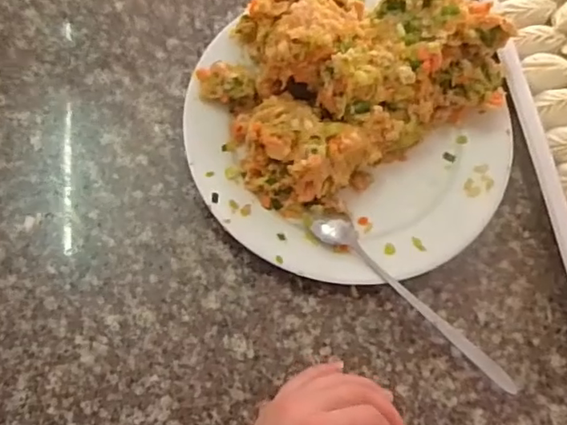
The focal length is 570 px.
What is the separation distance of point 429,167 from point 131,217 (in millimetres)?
238

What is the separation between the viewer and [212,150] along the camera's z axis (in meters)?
0.439

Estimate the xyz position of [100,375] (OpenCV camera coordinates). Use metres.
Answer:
(-0.135, 0.119, 0.393)

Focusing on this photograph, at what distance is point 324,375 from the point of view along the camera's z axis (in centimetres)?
38.1

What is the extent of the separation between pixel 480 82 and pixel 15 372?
0.402 metres

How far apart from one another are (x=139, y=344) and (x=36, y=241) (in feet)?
0.375

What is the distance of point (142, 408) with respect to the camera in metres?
0.390

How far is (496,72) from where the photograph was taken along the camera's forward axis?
17.44 inches

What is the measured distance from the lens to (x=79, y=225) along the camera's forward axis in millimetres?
426

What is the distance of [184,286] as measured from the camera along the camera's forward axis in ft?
1.384

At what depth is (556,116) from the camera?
46.7 centimetres

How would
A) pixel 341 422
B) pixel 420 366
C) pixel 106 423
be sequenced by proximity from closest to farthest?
pixel 341 422
pixel 106 423
pixel 420 366

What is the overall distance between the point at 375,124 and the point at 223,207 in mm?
124

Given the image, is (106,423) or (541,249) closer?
(106,423)

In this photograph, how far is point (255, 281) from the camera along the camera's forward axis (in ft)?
1.411

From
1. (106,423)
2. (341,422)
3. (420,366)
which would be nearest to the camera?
(341,422)

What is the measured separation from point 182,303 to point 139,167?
117mm

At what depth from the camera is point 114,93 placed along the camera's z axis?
0.464m

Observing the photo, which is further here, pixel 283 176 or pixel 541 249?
pixel 541 249

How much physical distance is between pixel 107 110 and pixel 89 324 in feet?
0.579

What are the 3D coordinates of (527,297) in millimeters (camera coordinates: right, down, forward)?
(180, 65, 453)

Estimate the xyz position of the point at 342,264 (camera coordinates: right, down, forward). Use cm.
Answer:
(4.1, 3.9, 42.4)
